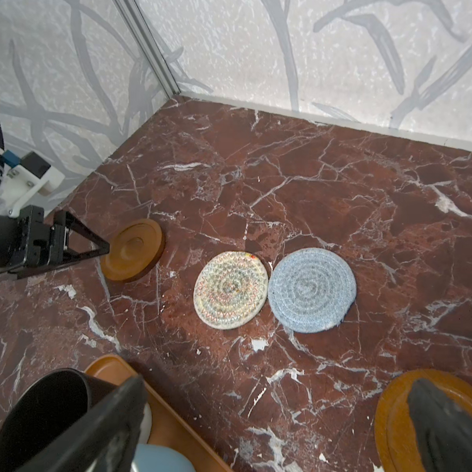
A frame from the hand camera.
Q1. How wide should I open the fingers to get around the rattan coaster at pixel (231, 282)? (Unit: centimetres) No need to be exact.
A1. For the rattan coaster at pixel (231, 282), the width is 10 centimetres.

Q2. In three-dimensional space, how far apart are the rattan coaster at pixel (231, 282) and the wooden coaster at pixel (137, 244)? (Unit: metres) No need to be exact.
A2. The distance separating the rattan coaster at pixel (231, 282) and the wooden coaster at pixel (137, 244) is roughly 0.19 metres.

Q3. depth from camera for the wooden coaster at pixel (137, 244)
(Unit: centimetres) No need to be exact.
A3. Seen from the camera, the wooden coaster at pixel (137, 244) lies at a depth of 44 centimetres.

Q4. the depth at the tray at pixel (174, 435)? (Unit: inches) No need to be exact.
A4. Looking through the camera, the tray at pixel (174, 435) is about 11 inches away.

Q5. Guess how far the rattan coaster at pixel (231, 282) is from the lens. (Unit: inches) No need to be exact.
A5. In this image, the depth of the rattan coaster at pixel (231, 282) is roughly 14 inches.

